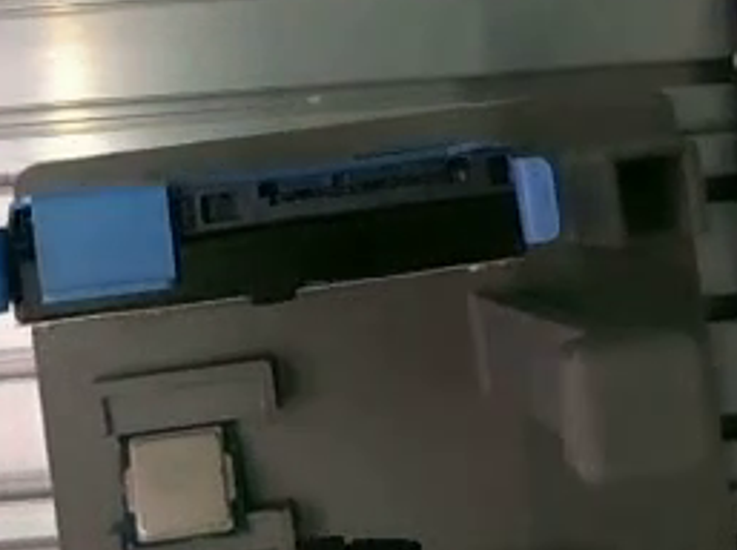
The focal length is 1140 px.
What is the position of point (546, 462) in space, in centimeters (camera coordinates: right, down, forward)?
(5.7, 6.0, 38.5)

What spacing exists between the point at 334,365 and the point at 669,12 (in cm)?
16.4

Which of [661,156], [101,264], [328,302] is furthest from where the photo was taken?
[328,302]

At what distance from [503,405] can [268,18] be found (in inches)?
5.86

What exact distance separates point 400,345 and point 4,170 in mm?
142

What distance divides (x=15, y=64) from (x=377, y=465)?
177 millimetres

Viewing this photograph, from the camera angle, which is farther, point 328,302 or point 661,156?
point 328,302

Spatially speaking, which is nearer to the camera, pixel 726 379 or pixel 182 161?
pixel 182 161

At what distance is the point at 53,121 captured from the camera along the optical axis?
1.209 ft

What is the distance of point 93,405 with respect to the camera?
0.36 m

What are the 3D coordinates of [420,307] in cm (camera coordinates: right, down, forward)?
(1.6, 1.0, 37.6)

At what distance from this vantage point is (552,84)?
384 millimetres

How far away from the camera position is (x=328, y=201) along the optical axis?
8.79 inches

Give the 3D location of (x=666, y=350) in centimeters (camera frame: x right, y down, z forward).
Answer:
(6.1, 1.5, 24.2)

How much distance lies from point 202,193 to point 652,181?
18.2 cm

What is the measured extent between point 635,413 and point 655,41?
0.19m

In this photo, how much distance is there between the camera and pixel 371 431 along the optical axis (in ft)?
1.24

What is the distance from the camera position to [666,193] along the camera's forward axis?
35.6 centimetres

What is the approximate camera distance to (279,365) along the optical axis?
37.2 centimetres

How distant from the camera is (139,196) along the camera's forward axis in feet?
0.70

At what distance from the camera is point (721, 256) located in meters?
0.39

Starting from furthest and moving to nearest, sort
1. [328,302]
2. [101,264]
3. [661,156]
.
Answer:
[328,302] > [661,156] > [101,264]

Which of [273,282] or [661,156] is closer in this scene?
[273,282]
